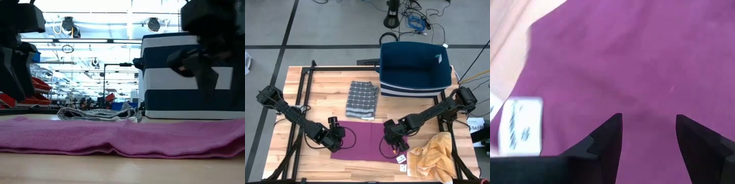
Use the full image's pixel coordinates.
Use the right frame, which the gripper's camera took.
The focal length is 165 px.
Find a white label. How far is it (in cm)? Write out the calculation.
Pixel: (520, 127)
Edge pixels: (500, 126), (541, 127)
Span in the image = √((541 - 500)² + (127 - 126)²) = 41 px
Real span ≈ 3.8 cm
Depth = focal length × real span / span in the image = 165 × 3.8 / 41 = 15.3 cm
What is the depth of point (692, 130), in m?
0.081
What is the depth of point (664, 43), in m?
0.140
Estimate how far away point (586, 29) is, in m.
0.146
